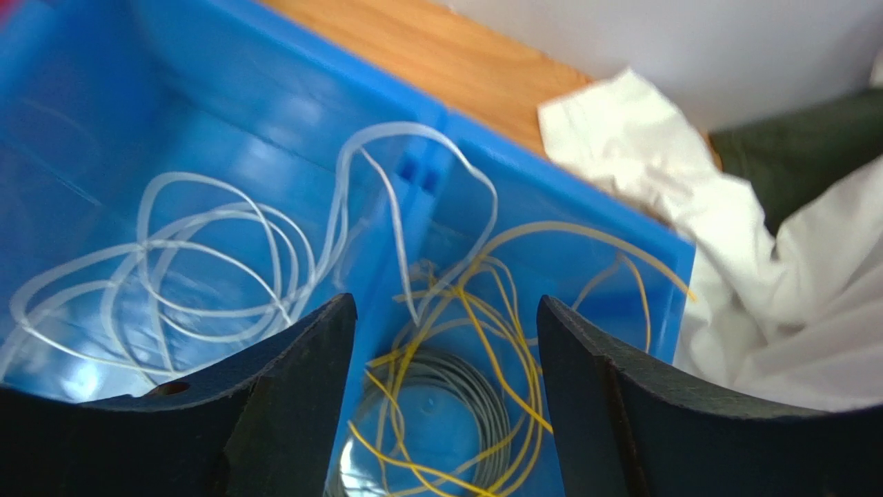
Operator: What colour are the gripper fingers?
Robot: The gripper fingers are black.
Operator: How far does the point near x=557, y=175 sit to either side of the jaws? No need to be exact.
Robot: Right by 5 centimeters
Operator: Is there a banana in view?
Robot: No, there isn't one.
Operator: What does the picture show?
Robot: Two black gripper fingers reach over blue compartments holding loose white, yellow and dark cords or cables, with crumpled white fabric on a wooden surface beside them.
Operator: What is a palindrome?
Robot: A palindrome is a word or phrase that reads the same forwards and backwards.
